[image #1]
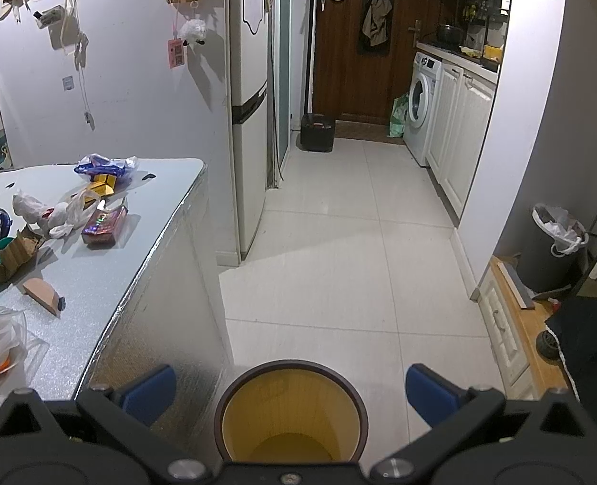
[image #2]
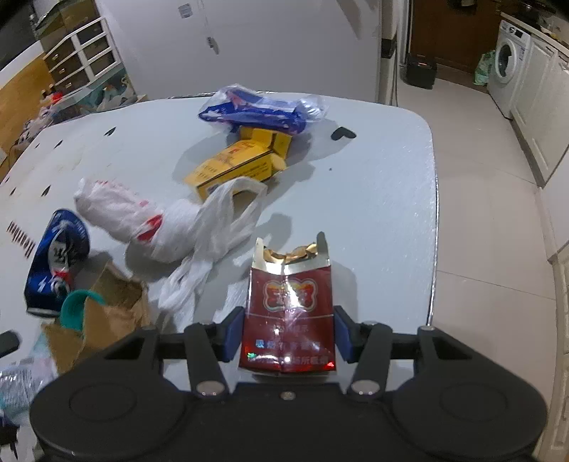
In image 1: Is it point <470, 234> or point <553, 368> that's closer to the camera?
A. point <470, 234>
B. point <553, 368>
B
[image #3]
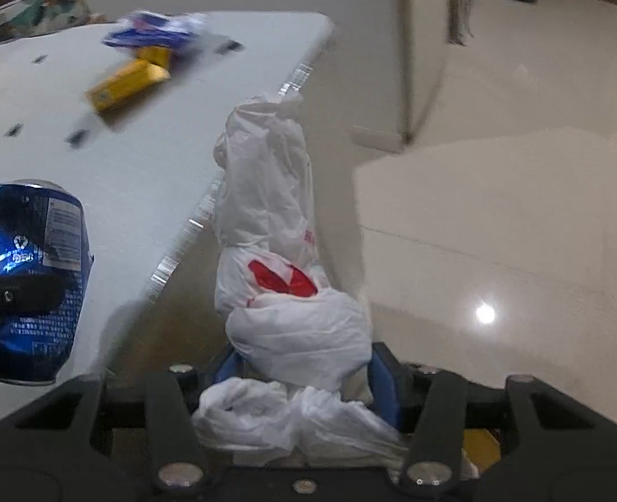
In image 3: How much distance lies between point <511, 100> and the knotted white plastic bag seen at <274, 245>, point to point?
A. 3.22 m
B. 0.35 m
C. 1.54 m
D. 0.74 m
C
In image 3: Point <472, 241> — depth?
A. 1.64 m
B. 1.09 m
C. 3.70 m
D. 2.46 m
B
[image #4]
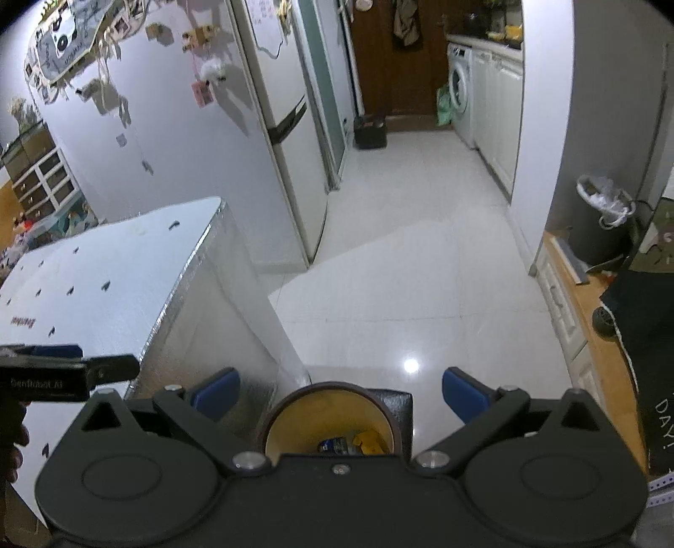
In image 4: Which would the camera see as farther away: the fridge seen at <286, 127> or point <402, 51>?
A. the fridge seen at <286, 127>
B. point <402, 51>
B
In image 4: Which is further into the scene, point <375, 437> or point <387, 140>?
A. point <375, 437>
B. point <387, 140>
B
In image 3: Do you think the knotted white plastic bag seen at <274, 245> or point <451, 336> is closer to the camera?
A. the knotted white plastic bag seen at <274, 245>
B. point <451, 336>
A
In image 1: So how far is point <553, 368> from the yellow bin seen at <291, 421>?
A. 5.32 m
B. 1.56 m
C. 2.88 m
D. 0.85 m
D
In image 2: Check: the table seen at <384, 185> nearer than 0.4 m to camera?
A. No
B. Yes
B
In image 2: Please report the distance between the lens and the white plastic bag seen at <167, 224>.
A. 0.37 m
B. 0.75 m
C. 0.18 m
C
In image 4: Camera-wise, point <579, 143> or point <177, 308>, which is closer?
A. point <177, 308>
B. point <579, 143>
A
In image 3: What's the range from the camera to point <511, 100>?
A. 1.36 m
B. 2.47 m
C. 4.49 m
A
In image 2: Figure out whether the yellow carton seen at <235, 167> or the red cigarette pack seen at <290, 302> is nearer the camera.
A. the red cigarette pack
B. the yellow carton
A
